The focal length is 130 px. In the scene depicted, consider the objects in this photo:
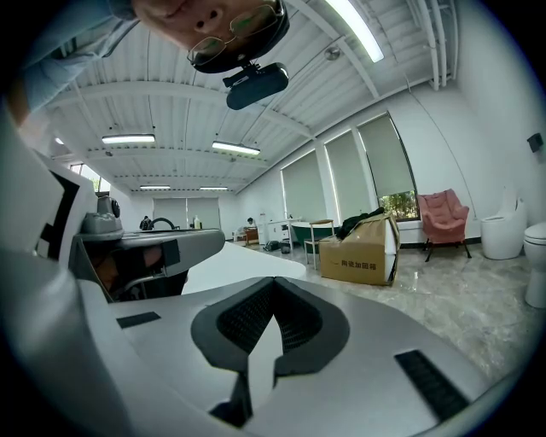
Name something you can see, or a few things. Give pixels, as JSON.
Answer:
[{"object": "pink chair", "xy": [443, 210]}]

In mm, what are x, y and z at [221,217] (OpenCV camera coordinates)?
(-2211, 84, 5143)

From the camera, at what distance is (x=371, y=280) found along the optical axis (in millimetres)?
1044

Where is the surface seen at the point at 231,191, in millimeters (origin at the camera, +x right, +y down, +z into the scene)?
(-1844, -1011, 5341)

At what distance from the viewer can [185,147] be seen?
2877 mm

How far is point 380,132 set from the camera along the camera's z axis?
6.443ft

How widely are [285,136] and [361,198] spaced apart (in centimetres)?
247.9

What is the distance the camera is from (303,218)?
3771mm

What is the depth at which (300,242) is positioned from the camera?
2802mm

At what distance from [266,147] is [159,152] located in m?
3.045

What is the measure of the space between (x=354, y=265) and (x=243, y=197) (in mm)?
5642

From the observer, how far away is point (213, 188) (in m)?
5.041

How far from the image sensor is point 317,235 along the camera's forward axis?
2.441 metres

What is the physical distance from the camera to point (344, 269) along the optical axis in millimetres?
1273

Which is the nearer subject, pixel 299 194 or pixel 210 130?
pixel 210 130

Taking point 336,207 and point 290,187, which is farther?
point 290,187

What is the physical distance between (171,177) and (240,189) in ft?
9.881

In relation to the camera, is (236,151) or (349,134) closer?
(349,134)
